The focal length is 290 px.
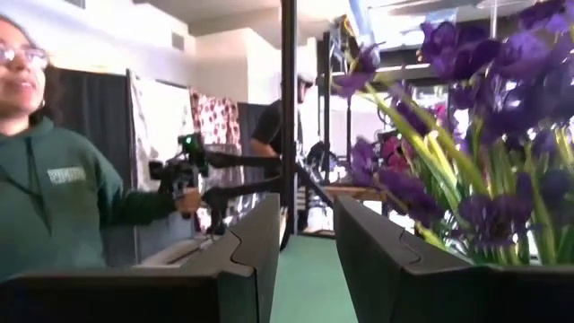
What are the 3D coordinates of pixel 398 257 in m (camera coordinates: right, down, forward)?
(0.024, 0.021, 0.061)

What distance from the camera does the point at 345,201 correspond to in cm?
9.5

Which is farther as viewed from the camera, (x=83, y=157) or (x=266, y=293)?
(x=83, y=157)

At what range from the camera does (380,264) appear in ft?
0.218

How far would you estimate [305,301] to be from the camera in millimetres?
531

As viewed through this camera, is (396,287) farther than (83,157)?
No

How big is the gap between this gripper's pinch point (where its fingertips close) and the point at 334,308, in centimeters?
47.2

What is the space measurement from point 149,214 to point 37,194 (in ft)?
0.791

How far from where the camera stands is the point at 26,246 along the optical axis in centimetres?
50.4

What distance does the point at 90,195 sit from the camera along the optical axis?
0.636 metres

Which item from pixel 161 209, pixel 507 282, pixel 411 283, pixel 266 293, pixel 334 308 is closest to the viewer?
pixel 507 282

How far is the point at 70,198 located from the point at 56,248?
0.327 feet

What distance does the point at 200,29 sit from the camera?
4637mm

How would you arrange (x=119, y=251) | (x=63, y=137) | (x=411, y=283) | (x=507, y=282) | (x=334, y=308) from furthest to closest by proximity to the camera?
(x=119, y=251), (x=63, y=137), (x=334, y=308), (x=411, y=283), (x=507, y=282)

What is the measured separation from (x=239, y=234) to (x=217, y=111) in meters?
4.685

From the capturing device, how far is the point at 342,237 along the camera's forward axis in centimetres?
9.2

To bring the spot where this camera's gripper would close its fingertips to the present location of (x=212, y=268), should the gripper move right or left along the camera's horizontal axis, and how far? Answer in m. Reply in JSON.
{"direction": "left", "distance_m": 0.025}

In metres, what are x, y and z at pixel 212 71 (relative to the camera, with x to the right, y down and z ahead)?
(-1.187, -1.404, 4.683)

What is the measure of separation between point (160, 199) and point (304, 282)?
1.320 ft

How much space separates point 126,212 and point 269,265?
2.533ft

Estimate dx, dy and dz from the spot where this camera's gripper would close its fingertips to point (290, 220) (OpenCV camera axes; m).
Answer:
(0.002, 0.160, 0.737)

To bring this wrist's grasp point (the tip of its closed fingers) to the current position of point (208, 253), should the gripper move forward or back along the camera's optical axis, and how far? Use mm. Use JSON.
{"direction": "back", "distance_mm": 45}

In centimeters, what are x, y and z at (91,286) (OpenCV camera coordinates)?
(-2.3, 1.5, 3.3)

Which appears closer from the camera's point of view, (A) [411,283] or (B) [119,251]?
(A) [411,283]

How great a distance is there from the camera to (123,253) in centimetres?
269.0

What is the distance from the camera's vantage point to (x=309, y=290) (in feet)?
1.876

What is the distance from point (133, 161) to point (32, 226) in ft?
9.355
